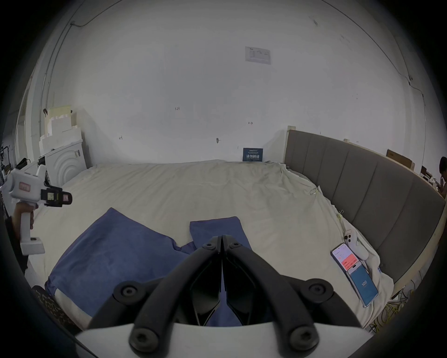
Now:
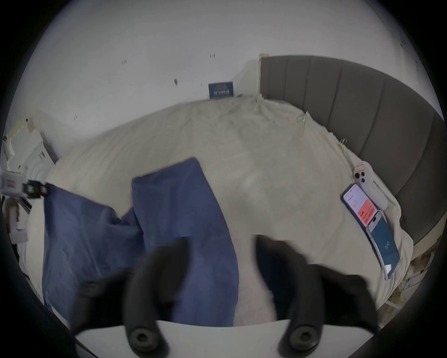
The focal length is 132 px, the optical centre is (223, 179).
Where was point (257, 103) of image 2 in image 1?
[281, 174]
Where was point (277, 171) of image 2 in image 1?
[290, 233]
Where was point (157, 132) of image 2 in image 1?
[203, 186]
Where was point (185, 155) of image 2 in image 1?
[229, 213]
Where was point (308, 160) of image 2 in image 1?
[312, 227]
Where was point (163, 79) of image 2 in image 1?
[207, 135]
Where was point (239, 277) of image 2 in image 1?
hidden
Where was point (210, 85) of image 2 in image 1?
[244, 149]
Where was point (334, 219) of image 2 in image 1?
[322, 266]
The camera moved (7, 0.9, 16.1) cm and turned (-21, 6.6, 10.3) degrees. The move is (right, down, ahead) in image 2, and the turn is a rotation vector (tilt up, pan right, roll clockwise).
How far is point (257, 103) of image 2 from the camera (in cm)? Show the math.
Match in image 1: (281, 174)
Lens distortion: too large to triangulate
Estimated depth ≈ 57.9 cm
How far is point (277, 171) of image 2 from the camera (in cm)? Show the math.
Match in image 1: (290, 233)
Lens distortion: too large to triangulate
Estimated depth ≈ 26.6 cm
